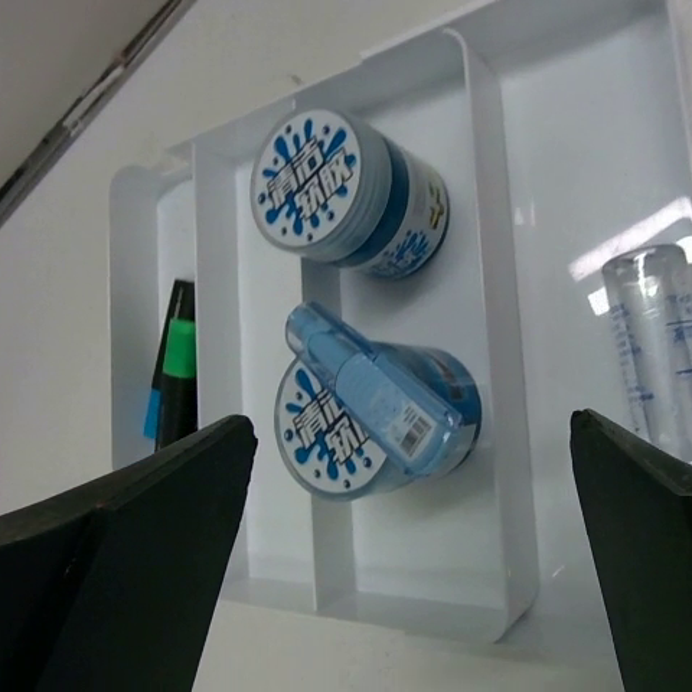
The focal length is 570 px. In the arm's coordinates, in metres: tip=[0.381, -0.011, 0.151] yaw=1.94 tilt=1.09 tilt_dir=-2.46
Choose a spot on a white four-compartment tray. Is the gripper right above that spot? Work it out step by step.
White four-compartment tray: at (541, 104)
Going straight down, the gripper lands at: (558, 423)
Error right in the picture ≈ 0.001 m
Error up in the picture ≈ 0.147 m
Picture right, in the arm's axes = (cos(yaw), sin(yaw)) = (cos(1.94), sin(1.94)) = (-0.361, 0.933)
Picture up, in the arm's axes = (-sin(yaw), cos(yaw)) = (-0.933, -0.361)
Move = error right * picture right + error up * picture up = 0.001 * (-0.361, 0.933) + 0.147 * (-0.933, -0.361) = (-0.138, -0.052) m
Target = tip + move = (0.381, -0.011) + (-0.138, -0.052) = (0.243, -0.063) m
Distance to move = sqrt((-0.138)^2 + (-0.052)^2) = 0.147 m
Lined up (within 0.02 m)? 0.147 >= 0.02, so no
